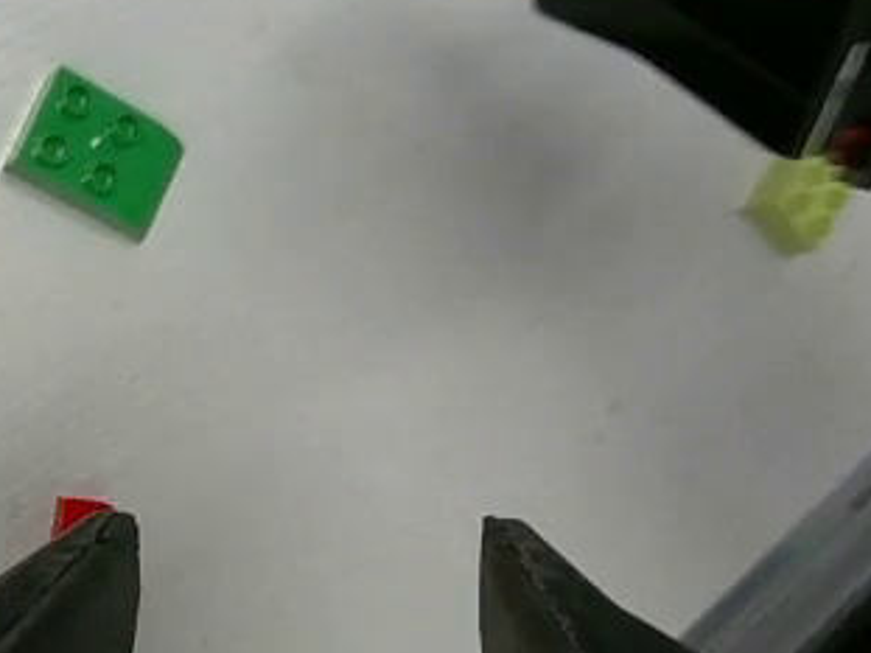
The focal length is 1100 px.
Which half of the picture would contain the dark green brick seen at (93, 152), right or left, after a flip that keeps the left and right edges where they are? Left
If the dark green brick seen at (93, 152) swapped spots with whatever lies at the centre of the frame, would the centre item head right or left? Left
